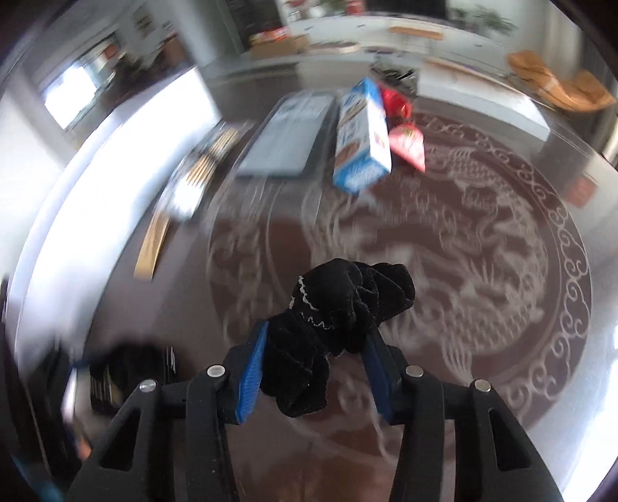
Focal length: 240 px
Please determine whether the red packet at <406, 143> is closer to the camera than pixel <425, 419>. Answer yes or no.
no

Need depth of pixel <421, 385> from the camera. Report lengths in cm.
about 6.7 centimeters

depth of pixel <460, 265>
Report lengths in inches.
about 5.1 inches

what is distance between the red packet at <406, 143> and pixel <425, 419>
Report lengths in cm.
about 17.5 centimeters

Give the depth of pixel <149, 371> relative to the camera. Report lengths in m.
about 0.134 meters

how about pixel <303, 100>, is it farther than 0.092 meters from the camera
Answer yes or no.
yes

